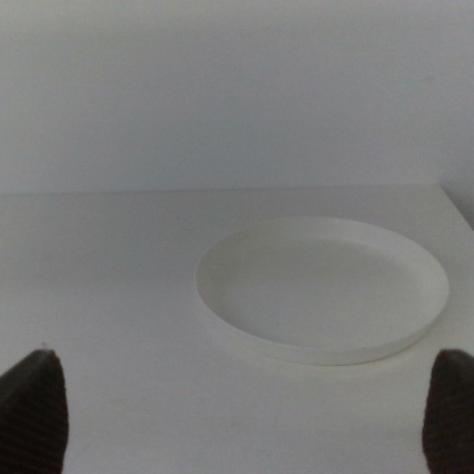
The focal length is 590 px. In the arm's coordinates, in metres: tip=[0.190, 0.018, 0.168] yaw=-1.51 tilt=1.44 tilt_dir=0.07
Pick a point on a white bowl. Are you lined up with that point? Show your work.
White bowl: at (323, 287)
Where the gripper would land if lowered straight down: below the image
Gap right in the image ≈ 0.075 m
Gap up in the image ≈ 0.303 m
Image right, in the arm's axes = (cos(yaw), sin(yaw)) = (cos(-1.51), sin(-1.51)) = (0.061, -0.998)
Image up, in the arm's axes = (-sin(yaw), cos(yaw)) = (0.998, 0.061)
Move = gap right * image right + gap up * image up = 0.075 * (0.061, -0.998) + 0.303 * (0.998, 0.061) = (0.307, -0.056) m
Goal = tip + move = (0.190, 0.018) + (0.307, -0.056) = (0.497, -0.038) m
Distance to move = sqrt(0.307^2 + (-0.056)^2) = 0.312 m
Lined up (within 0.02 m)? 0.312 >= 0.02, so no
